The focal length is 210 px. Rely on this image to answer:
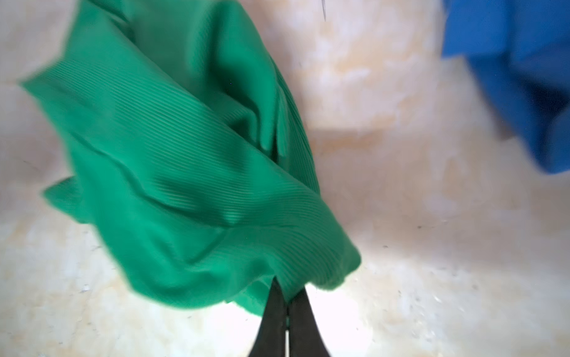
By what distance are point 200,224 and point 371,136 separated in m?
0.114

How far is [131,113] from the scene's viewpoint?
106 mm

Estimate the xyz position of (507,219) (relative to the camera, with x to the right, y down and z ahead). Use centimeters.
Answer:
(12.2, 2.1, 11.4)

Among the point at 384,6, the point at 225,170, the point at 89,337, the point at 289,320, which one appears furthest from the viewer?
the point at 89,337

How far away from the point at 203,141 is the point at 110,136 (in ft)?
0.174

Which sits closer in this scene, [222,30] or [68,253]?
[222,30]

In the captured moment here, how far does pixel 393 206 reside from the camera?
132 mm

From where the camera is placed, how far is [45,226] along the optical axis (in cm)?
26.3

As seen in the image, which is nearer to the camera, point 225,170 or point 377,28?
point 225,170

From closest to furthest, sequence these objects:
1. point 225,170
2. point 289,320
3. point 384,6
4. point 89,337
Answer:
point 289,320 → point 225,170 → point 384,6 → point 89,337

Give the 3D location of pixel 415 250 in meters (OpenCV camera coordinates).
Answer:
(0.080, 0.041, 0.128)

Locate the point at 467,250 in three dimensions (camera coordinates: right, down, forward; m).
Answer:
(0.105, 0.039, 0.120)

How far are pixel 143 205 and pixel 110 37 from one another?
0.091m

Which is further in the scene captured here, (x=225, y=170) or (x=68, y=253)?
(x=68, y=253)

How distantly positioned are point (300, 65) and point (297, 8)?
4.1 cm

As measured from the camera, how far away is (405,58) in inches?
5.11

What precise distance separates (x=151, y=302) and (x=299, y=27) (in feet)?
0.855

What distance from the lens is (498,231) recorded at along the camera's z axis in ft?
0.377

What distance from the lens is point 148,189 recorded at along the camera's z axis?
0.346 ft

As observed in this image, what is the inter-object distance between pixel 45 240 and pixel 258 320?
296mm

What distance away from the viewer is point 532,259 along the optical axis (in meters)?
0.110

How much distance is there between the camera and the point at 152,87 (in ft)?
0.337

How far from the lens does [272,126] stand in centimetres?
11.9
